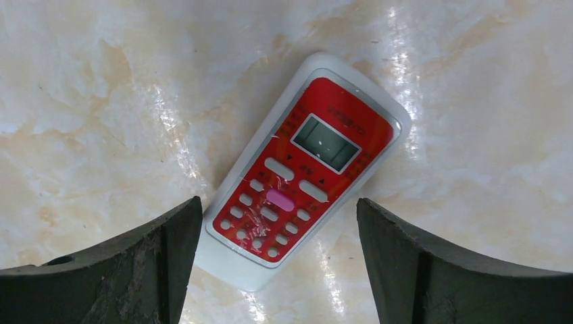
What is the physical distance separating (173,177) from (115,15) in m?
0.081

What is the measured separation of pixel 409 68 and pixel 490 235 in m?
0.104

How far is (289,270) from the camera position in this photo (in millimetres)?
181

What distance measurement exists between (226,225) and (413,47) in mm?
118

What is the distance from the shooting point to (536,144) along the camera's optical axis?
0.441 feet

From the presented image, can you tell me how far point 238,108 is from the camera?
140 mm

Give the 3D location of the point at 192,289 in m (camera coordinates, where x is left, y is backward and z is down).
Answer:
(0.063, -0.196, 0.085)

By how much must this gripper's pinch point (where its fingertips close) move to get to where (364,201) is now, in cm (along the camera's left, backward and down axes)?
(-4.1, 1.0, -0.3)

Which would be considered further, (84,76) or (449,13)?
(84,76)

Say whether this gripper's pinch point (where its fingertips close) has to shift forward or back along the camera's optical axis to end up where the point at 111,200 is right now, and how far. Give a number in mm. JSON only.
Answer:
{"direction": "forward", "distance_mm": 21}

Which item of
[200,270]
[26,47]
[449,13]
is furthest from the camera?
[200,270]

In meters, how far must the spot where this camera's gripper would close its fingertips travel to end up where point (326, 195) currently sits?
0.027

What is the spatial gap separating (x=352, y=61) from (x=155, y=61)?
0.089 m

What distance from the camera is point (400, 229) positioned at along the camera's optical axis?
10.1cm

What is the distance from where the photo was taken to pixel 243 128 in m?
0.144

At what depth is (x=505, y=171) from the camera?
141mm

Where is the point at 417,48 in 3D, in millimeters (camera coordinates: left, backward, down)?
(-55, -122, -48)

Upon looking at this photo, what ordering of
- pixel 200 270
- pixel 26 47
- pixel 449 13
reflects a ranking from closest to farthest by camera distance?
pixel 449 13, pixel 26 47, pixel 200 270

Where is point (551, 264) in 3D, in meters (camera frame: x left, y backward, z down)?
(-0.148, -0.162, 0.056)

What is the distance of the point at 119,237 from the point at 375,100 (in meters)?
0.105

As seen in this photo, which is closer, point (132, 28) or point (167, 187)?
point (132, 28)

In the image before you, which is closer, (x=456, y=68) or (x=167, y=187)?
(x=456, y=68)

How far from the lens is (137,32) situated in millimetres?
129

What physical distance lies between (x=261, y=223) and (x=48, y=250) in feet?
0.512

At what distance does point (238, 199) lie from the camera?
14.2cm

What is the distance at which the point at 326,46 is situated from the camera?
0.125m

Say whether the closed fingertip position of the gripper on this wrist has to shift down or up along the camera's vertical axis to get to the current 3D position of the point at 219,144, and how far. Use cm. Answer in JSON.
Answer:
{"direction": "up", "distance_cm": 3.1}
